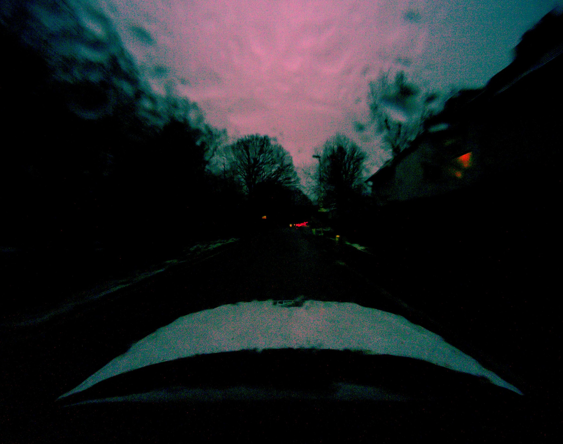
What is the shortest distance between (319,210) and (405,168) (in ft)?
27.3

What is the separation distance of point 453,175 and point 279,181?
89.0 feet

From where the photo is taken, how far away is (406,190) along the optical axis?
13.3 meters

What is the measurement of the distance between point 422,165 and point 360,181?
33.6ft

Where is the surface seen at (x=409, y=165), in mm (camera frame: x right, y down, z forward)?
(7865, -3448, 13385)

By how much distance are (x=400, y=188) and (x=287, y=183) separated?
24561 millimetres

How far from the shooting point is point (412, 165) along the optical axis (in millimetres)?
13384

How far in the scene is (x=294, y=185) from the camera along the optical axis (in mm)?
42431

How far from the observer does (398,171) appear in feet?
43.9

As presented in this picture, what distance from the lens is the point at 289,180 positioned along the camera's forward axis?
3639 centimetres

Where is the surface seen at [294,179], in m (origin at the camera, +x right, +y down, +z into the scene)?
(1.73, -7.98, 40.89)

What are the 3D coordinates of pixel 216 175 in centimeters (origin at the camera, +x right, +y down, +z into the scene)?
(-703, -454, 2138)

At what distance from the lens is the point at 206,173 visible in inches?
632

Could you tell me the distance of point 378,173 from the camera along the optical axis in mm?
14840

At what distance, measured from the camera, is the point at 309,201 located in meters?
20.2

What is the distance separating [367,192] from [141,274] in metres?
23.3

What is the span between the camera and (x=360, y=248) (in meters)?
10.5
